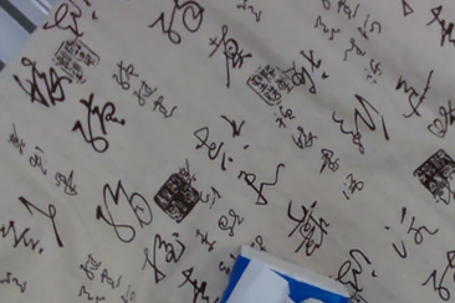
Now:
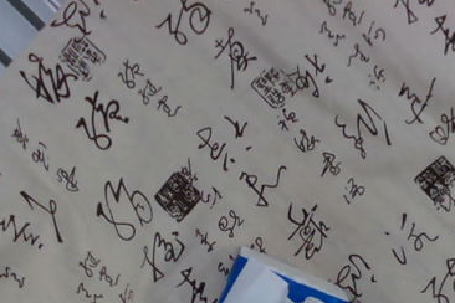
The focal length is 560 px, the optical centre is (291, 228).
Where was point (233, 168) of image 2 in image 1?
[231, 167]
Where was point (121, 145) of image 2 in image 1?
[118, 148]
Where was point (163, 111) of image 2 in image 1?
[159, 112]
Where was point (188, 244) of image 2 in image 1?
[188, 244]
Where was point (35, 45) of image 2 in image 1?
[27, 48]
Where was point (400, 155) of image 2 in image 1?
[399, 150]
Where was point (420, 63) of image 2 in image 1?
[417, 56]
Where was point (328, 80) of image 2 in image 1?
[325, 75]
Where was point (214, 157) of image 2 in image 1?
[212, 156]
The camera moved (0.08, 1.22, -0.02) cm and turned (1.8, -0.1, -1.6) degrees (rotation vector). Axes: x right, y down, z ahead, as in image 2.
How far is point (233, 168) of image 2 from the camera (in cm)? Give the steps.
Match in image 1: (231, 167)
Lens distortion: small
Without the rotation = (231, 167) rotated by (-1.8, 0.1, 1.6) degrees = (234, 183)
Parallax in y = 183 - 168 = 15 px
Pixels from centre = 183 - 228 = -45 px
Depth = (focal length * move down - pixels from centre * move ahead) / parallax = (560 * 1.22 - (-45) * (-0.02)) / 15 = (683.2 - 0.9) / 15 = 682.3 / 15 = 45.5 cm
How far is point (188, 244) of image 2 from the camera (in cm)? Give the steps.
Match in image 1: (188, 244)
Lens distortion: small
Without the rotation = (188, 244) rotated by (-1.8, 0.1, 1.6) degrees = (188, 259)
Parallax in y = 259 - 244 = 15 px
Pixels from centre = 259 - 228 = 31 px
Depth = (focal length * move down - pixels from centre * move ahead) / parallax = (560 * 1.22 - 31 * (-0.02)) / 15 = (683.2 - (-0.62)) / 15 = 683.82 / 15 = 45.6 cm
